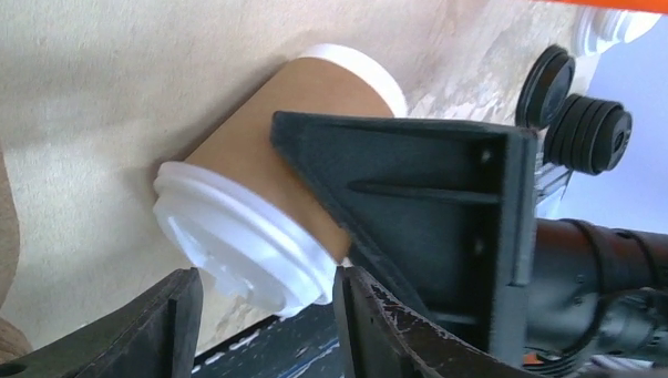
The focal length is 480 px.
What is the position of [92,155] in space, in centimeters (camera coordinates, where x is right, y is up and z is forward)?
(-9.6, 1.3, 18.2)

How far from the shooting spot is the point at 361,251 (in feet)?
0.532

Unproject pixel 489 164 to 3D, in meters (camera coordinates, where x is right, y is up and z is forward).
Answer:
(0.051, 0.008, 0.162)

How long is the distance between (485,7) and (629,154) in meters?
0.428

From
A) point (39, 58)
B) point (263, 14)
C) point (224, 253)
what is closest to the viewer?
point (39, 58)

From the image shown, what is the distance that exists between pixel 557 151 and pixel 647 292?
1.447 feet

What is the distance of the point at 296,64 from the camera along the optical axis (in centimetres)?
21.8

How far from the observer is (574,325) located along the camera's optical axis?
19.2 cm

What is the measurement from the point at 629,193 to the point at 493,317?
642 millimetres

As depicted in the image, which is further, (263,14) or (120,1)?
(263,14)

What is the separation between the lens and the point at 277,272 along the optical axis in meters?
0.171

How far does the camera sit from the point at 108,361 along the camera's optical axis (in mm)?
74

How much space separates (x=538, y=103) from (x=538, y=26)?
0.075 meters

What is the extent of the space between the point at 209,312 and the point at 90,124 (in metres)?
0.139

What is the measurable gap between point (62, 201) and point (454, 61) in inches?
11.24

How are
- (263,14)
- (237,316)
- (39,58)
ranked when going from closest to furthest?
1. (39,58)
2. (263,14)
3. (237,316)

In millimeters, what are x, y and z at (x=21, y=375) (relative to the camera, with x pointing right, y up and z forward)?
(-44, -26, 63)

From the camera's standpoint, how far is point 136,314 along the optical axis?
0.097m

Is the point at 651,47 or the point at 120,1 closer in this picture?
the point at 120,1

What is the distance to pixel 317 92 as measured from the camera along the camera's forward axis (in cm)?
20.5

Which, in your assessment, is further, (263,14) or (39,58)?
(263,14)

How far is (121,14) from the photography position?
0.169m

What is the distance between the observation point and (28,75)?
15.4cm
